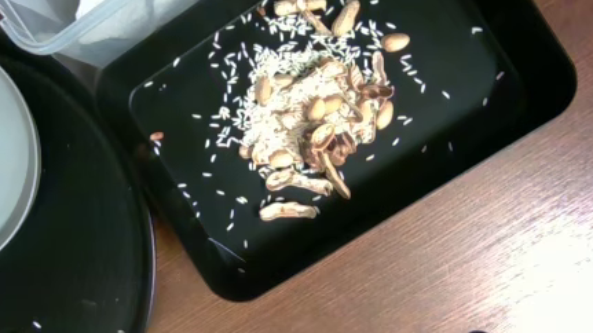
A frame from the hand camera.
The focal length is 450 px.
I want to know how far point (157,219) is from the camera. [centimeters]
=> 33.0 cm
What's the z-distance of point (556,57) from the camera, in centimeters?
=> 30.2 cm
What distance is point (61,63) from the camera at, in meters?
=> 0.321 m
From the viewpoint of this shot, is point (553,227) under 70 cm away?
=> Yep
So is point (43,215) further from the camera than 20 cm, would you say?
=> Yep
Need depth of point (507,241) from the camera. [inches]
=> 13.0 in
